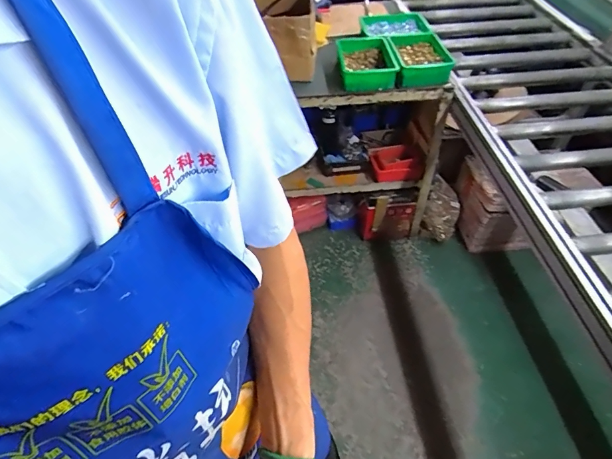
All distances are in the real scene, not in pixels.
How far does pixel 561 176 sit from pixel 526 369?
0.724 meters

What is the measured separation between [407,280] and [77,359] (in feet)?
5.274

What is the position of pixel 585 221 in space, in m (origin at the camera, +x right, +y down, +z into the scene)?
(0.883, -0.024, 1.241)

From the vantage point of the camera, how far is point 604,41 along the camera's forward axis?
138.8cm

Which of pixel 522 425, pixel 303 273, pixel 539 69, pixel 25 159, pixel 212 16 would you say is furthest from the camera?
pixel 539 69

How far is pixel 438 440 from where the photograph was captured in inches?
51.17

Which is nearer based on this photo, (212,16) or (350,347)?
(212,16)

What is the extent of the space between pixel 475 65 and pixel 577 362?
3.614 ft

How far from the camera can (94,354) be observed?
0.706 feet

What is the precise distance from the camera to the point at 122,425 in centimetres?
25.4

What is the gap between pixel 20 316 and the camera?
18.5 centimetres

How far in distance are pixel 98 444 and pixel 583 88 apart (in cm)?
168.5

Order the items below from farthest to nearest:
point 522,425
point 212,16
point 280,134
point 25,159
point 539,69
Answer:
point 539,69 → point 522,425 → point 280,134 → point 212,16 → point 25,159

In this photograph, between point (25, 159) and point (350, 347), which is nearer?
point (25, 159)

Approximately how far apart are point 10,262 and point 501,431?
1485 millimetres

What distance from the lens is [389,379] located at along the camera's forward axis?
1.415 metres

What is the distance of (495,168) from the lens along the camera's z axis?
3.637 feet

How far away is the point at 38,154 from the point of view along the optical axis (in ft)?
0.562

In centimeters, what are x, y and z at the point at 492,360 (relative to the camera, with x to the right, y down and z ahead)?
(68.7, 48.2, 144.5)

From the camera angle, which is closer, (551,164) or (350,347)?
(551,164)

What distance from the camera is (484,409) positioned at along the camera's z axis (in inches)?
52.64

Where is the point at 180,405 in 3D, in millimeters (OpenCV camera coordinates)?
(-90, 127, 283)

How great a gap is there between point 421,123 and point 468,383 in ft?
3.209
